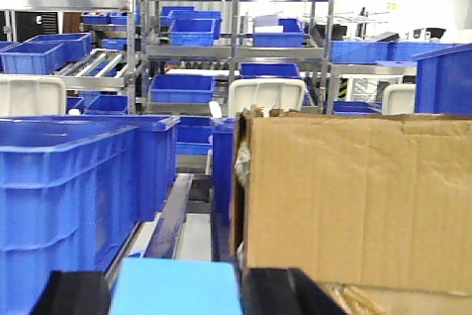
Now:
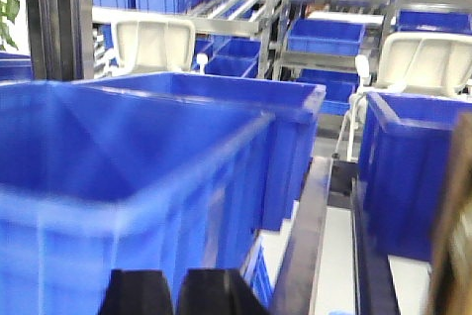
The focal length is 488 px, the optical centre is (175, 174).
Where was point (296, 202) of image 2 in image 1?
[164, 200]
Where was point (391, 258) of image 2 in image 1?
hidden
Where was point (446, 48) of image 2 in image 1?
[277, 89]
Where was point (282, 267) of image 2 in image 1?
[154, 233]
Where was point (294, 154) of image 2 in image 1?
[156, 157]
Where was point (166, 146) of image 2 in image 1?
hidden
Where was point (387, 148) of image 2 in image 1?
[220, 146]
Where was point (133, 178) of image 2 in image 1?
hidden
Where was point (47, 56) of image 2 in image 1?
out of view
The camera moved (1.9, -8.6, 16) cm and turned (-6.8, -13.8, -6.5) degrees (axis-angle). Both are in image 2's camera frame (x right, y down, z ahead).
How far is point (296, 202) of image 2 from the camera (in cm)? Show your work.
Same point in image 1: (164, 200)
Lens distortion: small
Corrected for the turn = (164, 200) rotated by (6.8, 13.8, 6.5) degrees = (284, 147)
Shift in y = 147 - 202 = -55 px
Pixels from centre = 147 - 174 = -27 px
Depth = (focal length * move down - pixels from centre * move ahead) / shift = (488 * (-8.6) - (-27) * 16) / (-55) = (-4196.8 - (-432)) / (-55) = -3764.8 / (-55) = 68.5 cm
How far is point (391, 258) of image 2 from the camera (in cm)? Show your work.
Same point in image 1: hidden, so can't triangulate
Depth ≈ 59.9 cm
